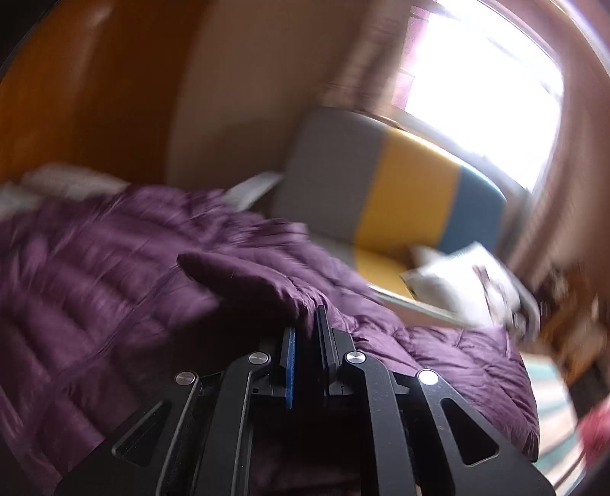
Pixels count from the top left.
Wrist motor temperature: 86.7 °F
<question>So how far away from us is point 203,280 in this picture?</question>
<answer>approx. 0.125 metres</answer>
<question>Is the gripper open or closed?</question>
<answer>Nearly closed</answer>
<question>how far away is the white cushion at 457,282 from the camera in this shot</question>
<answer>approx. 0.594 metres</answer>
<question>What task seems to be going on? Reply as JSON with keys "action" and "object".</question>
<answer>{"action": "handling or folding", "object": "purple quilted garment"}</answer>
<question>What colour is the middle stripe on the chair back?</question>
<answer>Yellow</answer>
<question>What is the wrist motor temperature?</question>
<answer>The wrist motor temperature is 86.7 °F.</answer>
